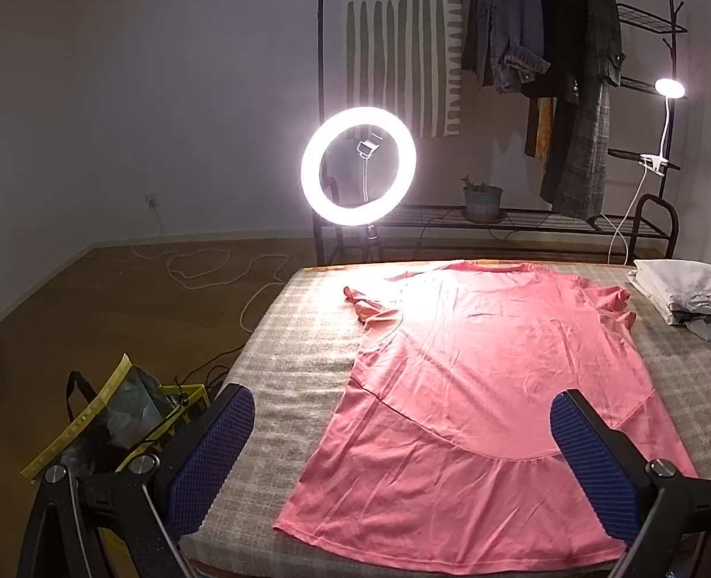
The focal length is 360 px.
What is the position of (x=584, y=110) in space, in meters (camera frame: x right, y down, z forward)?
(0.662, -0.541, 0.808)

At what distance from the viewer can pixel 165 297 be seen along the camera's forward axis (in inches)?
54.49

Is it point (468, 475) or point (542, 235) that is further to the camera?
point (542, 235)

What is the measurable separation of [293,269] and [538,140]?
42.41 inches

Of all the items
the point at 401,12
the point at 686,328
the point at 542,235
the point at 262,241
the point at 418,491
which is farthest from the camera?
the point at 262,241

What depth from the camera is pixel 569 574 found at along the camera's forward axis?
0.678ft

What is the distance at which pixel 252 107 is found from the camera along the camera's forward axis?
1516mm

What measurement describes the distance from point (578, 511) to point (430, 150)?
1.510 m

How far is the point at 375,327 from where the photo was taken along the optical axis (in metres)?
0.575

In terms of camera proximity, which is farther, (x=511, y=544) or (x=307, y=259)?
(x=307, y=259)

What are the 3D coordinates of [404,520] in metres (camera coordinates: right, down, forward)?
(0.040, 0.218, 0.286)

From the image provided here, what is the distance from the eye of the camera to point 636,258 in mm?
1321

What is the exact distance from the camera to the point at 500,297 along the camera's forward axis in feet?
1.975

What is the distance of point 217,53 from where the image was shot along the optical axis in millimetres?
1396

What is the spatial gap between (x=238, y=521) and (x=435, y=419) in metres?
0.253

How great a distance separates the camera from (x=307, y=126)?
1.528 metres

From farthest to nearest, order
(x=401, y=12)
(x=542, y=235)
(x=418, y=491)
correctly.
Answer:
(x=542, y=235), (x=401, y=12), (x=418, y=491)

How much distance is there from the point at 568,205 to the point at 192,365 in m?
1.278

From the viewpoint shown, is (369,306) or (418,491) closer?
(418,491)

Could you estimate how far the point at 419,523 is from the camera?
0.918 feet

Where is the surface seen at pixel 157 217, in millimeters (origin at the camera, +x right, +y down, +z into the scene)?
(-1210, -424, 1903)

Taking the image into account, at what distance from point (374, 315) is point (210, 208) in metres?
1.553

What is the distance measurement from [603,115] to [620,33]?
0.299 metres
